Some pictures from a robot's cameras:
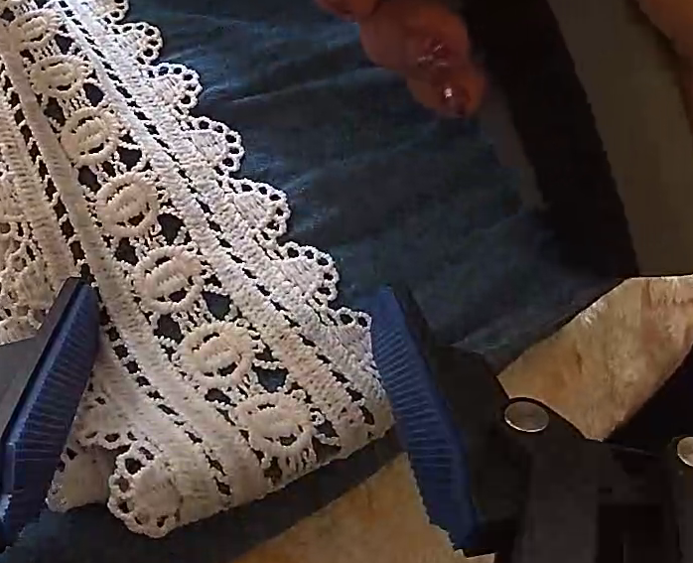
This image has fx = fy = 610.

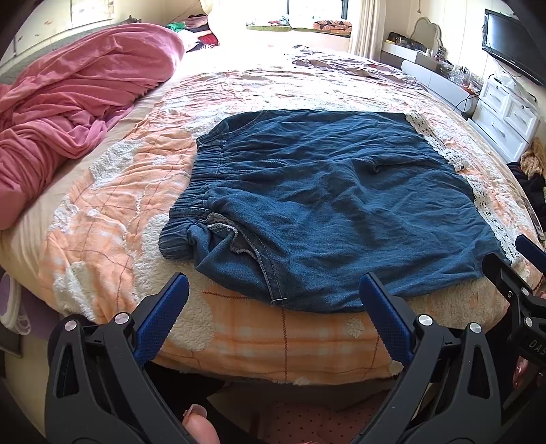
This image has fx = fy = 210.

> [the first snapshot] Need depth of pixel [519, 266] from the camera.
15.9 cm
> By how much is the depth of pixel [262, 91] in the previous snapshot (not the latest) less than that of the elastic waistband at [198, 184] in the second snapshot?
7.1 cm
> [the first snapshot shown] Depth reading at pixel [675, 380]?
27.7 cm
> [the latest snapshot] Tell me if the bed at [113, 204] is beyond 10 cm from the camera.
yes
